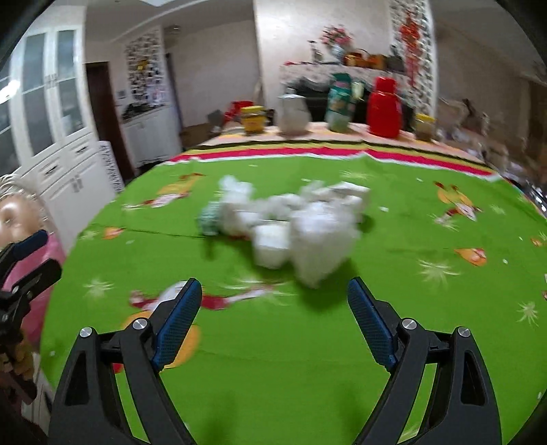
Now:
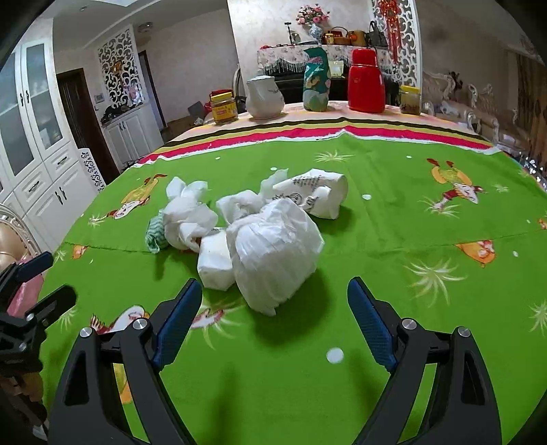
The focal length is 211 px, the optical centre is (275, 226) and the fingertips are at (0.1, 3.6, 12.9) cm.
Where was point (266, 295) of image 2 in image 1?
[316, 272]
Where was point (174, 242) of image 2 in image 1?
[228, 229]
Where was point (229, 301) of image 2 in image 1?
[278, 278]
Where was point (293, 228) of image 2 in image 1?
[340, 221]
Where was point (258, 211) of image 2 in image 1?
[307, 208]
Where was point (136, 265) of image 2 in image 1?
[183, 247]
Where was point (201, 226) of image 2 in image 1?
[256, 216]
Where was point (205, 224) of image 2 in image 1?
[262, 215]
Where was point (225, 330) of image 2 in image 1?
[275, 299]
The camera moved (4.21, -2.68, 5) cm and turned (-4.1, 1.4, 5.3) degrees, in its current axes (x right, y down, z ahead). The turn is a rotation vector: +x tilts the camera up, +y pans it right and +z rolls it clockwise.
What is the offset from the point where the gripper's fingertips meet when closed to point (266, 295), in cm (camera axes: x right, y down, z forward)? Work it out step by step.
Match in image 1: (316, 272)
Lens distortion: small
Corrected for the turn = (316, 272) rotated by (4.1, -1.4, -5.3) degrees = (314, 253)
Disparity in x = 314 − 266 = 48 px
Pixels from centre = 314 − 275 = 39 px
Depth = (focal length × move right − pixels from centre × move ahead) / disparity = (211 × 4.21 − 39 × 5) / 48 = (888.31 − 195) / 48 = 693.31 / 48 = 14.4 cm
Right of the camera ≈ -0.6 cm
Down from the camera ≈ 4.9 cm
Offset = (right, down, depth) − fingertips = (-0.6, 4.9, 14.4) − (0.1, 3.6, 12.9) = (-0.7, 1.3, 1.5) cm
Between the fingers? maybe
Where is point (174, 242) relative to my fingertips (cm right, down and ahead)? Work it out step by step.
Match in image 1: (228, 229)
Lens distortion: too large to triangulate
Depth by eye ≈ 20.4 cm
Right of the camera ≈ -10.6 cm
Down from the camera ≈ 1.7 cm
Offset = (right, down, depth) − fingertips = (-10.6, 1.7, 20.4) − (0.1, 3.6, 12.9) = (-10.7, -1.9, 7.5) cm
Between the fingers? no
